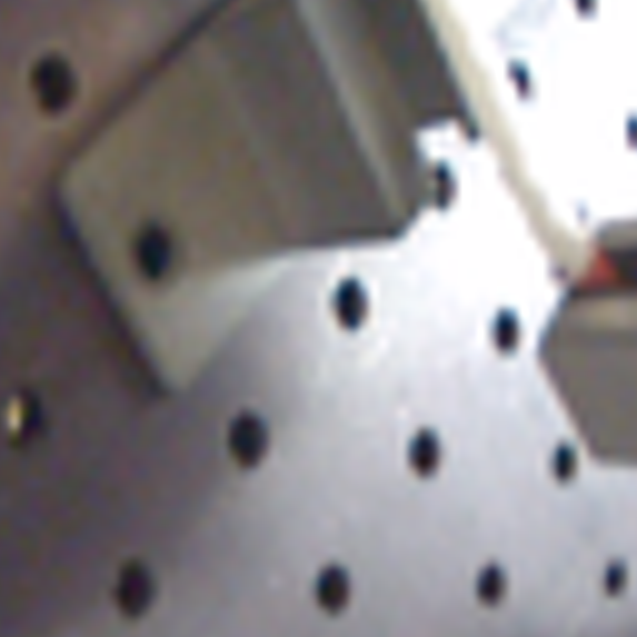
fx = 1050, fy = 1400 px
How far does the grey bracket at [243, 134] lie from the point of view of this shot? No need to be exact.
Approximately 15 centimetres
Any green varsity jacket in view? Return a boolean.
False
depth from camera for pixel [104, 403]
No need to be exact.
Approximately 14 centimetres
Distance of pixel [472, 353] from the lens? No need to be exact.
Approximately 18 centimetres
